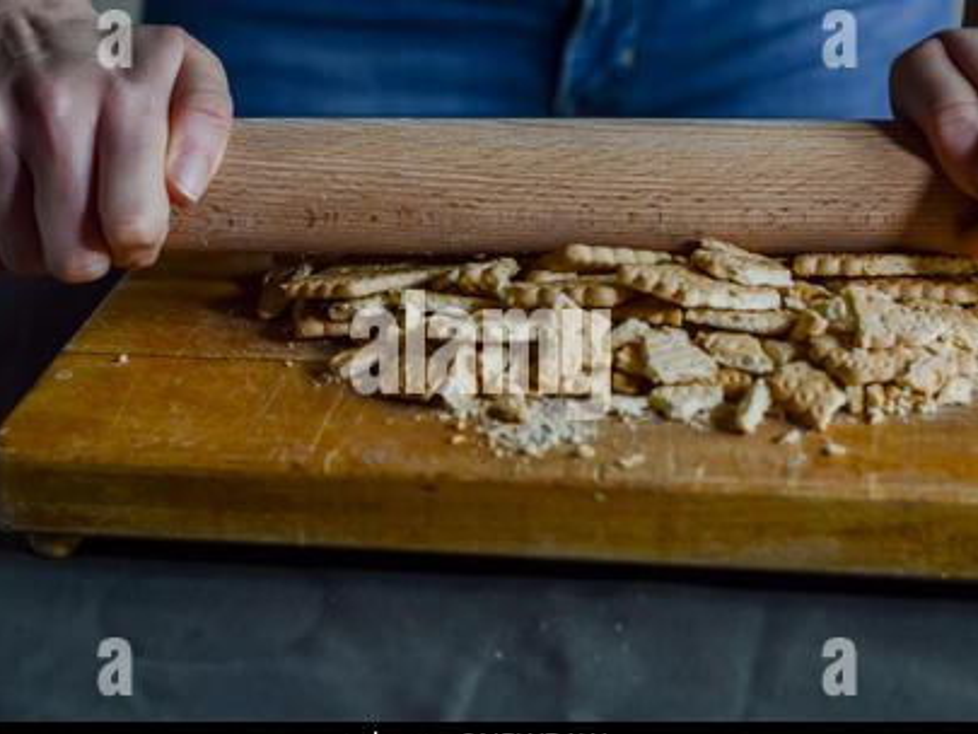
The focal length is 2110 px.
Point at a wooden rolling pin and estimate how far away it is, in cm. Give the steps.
Position in the image: (568, 187)
Endpoints: (177, 223), (959, 194)
Apparent span = √((959 − 177)² + (223 − 194)²) = 783 px
Real span ≈ 26.4 cm
Depth = focal length × real span / apparent span = 2110 × 26.4 / 783 = 71.1 cm
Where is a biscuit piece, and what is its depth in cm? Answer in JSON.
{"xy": [882, 264], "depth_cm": 70.7}
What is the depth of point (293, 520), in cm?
64.1
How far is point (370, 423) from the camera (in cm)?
65.6
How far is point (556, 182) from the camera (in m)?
0.707
